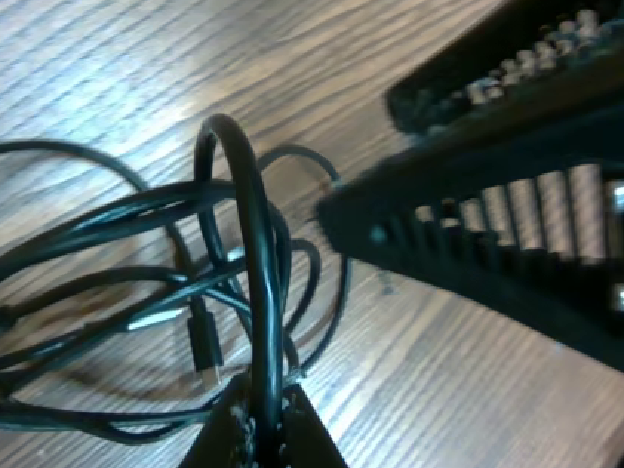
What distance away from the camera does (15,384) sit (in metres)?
0.19

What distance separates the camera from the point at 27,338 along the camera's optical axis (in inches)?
7.53

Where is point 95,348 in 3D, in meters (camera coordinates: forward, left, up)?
(0.204, 0.095, -0.050)

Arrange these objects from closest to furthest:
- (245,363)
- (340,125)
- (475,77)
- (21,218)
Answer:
(475,77)
(21,218)
(245,363)
(340,125)

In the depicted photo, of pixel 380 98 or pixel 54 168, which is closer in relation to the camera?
pixel 54 168

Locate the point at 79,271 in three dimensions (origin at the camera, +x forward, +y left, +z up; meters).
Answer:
(0.200, 0.100, -0.016)

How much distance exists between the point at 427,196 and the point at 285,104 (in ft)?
0.53

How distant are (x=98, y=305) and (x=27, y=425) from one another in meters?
0.06

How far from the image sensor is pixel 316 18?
0.819ft

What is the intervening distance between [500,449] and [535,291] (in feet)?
0.85

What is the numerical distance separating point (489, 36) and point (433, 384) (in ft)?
0.69

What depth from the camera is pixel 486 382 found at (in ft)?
1.00

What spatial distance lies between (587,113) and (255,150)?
18.1 cm

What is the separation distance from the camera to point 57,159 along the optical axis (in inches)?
7.70

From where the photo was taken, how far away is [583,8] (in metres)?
0.12

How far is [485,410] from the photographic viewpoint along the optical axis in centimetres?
30.6

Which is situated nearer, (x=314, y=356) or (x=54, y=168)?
(x=54, y=168)

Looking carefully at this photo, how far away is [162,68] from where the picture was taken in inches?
8.45

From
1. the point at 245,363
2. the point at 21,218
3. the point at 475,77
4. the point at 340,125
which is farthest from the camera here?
the point at 340,125

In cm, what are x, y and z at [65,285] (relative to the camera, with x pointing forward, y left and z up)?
(19.7, 10.5, -2.2)

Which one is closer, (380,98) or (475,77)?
(475,77)

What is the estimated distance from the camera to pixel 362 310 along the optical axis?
26.5 cm

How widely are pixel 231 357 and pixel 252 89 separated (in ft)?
0.43
